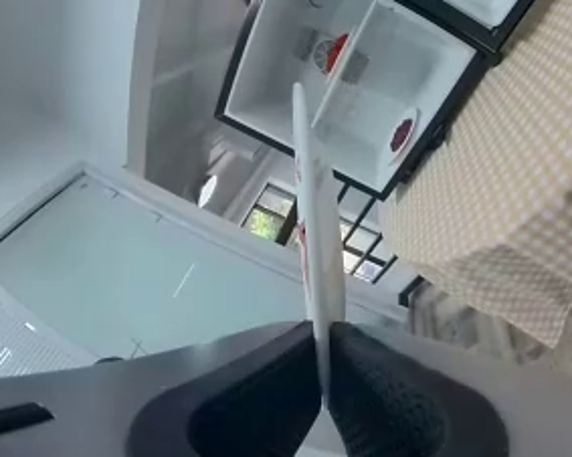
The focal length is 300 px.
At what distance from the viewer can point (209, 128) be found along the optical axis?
3928 mm

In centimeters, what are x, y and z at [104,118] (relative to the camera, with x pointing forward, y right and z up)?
(185.9, -125.1, 70.1)

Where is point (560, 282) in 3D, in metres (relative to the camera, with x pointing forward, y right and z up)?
(0.405, 0.464, -0.111)

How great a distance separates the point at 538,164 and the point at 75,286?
1865 millimetres

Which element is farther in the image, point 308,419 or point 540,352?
point 540,352

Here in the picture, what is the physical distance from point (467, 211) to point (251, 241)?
161.2cm

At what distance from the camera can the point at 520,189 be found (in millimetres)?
310

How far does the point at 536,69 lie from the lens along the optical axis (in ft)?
1.062

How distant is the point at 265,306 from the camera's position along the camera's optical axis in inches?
69.42

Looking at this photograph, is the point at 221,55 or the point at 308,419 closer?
the point at 308,419

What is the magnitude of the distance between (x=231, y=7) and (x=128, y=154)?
293.4cm

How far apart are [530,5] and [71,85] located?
2.479 m

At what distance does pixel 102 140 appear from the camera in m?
1.989

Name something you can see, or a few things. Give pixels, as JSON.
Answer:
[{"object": "plate", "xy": [310, 191]}]

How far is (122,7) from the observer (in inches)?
52.15

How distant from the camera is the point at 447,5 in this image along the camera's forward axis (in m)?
0.376

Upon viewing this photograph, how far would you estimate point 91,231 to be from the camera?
1695mm

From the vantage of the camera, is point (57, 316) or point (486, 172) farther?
point (57, 316)
